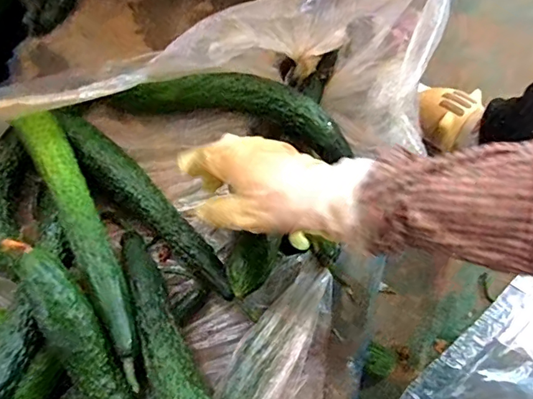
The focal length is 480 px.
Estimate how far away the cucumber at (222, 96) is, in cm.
46.0
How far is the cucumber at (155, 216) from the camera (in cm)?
43.1
